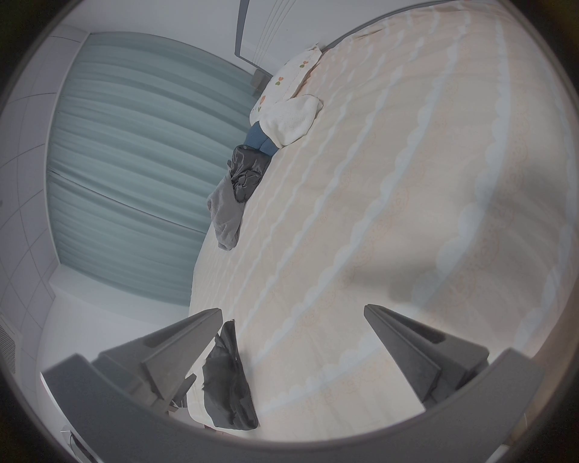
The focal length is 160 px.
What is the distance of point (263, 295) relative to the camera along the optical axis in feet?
0.814

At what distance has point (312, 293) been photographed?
16.6 centimetres

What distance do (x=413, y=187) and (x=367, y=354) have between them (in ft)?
0.459

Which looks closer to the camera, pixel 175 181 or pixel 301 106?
pixel 301 106

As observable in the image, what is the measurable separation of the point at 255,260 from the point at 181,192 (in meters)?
1.577

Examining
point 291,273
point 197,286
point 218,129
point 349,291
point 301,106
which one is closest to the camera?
point 349,291

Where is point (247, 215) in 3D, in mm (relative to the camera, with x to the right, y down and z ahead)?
(-123, -50, 453)

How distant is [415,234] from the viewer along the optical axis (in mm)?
98

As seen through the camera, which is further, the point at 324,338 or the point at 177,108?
the point at 177,108

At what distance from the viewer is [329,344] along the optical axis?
124mm

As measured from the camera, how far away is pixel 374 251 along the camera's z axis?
124mm

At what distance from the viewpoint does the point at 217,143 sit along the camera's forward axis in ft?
4.214

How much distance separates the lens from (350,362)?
0.101 m

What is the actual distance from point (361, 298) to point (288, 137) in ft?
1.185

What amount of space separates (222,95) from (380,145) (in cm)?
160.8

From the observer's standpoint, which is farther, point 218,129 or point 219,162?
point 219,162

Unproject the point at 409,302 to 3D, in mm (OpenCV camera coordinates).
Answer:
(84, 49, 87)

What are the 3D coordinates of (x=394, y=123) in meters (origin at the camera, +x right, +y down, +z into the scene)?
(0.117, -0.121, 0.132)

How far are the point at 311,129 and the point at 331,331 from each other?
0.351 metres

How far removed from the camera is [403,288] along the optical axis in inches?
3.70

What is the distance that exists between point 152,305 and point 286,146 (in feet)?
9.898

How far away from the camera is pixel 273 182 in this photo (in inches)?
14.48

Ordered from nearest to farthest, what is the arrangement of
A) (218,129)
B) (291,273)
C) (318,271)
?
(318,271) → (291,273) → (218,129)
